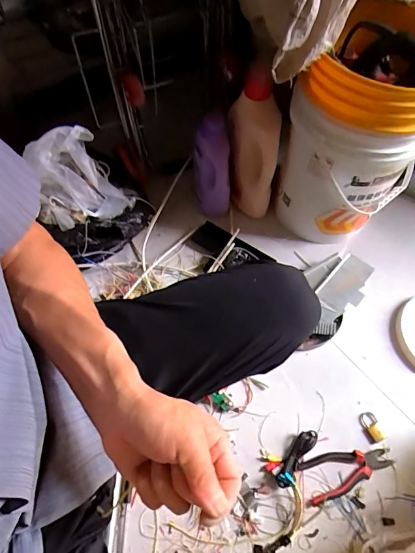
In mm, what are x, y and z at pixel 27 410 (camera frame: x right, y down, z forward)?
(-146, 109, 311)

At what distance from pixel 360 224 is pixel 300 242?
159mm

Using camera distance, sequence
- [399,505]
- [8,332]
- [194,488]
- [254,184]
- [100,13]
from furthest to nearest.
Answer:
[254,184], [100,13], [399,505], [8,332], [194,488]

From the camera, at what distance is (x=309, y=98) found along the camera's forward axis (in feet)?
2.424

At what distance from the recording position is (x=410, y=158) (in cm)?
78.2

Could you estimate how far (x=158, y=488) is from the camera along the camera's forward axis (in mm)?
314

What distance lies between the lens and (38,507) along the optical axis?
0.333 m

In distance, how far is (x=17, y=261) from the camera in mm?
393

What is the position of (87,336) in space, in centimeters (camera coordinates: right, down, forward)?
(-11.3, 5.7, 35.9)

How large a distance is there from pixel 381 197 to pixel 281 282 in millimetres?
552

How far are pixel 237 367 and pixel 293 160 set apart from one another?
1.950 ft

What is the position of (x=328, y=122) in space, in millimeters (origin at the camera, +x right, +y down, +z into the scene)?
(232, -295, 736)

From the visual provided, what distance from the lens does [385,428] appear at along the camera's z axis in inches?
31.39

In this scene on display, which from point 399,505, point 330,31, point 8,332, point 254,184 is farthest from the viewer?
point 254,184

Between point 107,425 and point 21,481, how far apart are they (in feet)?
0.239

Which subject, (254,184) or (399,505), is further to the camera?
(254,184)

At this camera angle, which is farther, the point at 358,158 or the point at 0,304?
the point at 358,158

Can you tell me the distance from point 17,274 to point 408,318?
0.879 meters

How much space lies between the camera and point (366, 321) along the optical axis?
911 mm

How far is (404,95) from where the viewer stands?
0.629 metres

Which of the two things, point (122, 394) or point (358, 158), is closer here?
point (122, 394)

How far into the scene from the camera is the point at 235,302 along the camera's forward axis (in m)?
0.463

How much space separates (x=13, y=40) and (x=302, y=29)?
62.0cm
